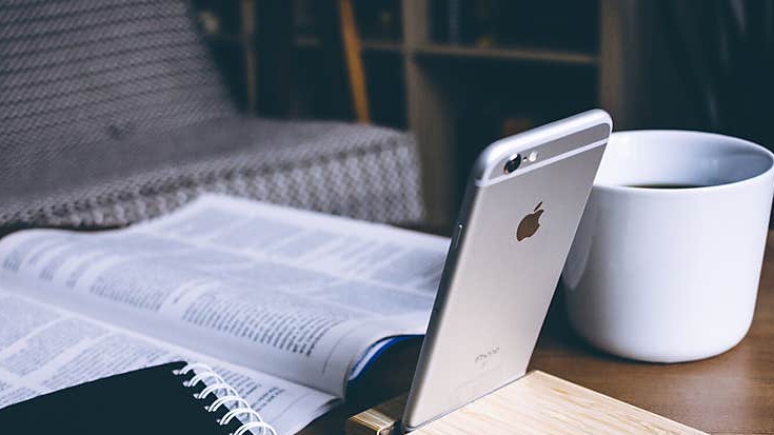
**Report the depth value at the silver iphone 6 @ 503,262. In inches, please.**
Roughly 20.3 inches from the viewpoint.

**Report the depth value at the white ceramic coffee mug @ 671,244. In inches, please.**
Roughly 22.7 inches from the viewpoint.

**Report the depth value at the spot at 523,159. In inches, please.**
Roughly 19.0 inches from the viewpoint.

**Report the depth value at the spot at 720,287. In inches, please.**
Roughly 23.3 inches from the viewpoint.

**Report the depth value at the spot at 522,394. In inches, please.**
Roughly 22.1 inches from the viewpoint.

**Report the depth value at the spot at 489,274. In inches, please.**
Roughly 20.1 inches from the viewpoint.

